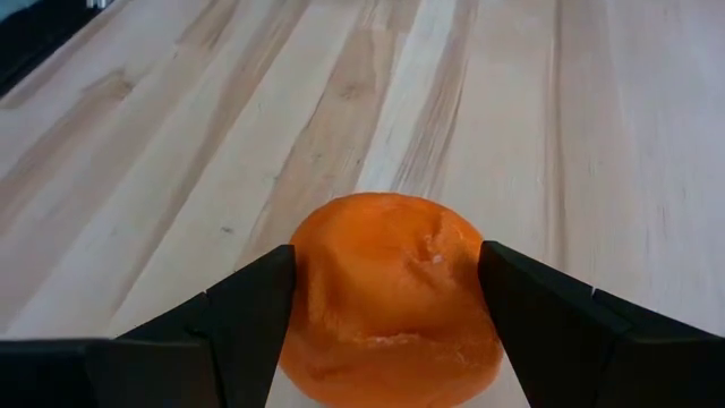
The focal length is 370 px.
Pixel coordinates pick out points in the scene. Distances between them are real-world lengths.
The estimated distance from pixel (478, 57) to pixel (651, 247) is 13.3cm.
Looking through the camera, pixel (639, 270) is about 14.1cm away.
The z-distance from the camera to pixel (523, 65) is 20.8cm.
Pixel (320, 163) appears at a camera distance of 18.5cm.
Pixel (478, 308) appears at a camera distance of 10.1cm.
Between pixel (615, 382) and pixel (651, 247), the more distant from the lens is pixel (651, 247).
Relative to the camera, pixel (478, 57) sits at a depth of 21.5cm.
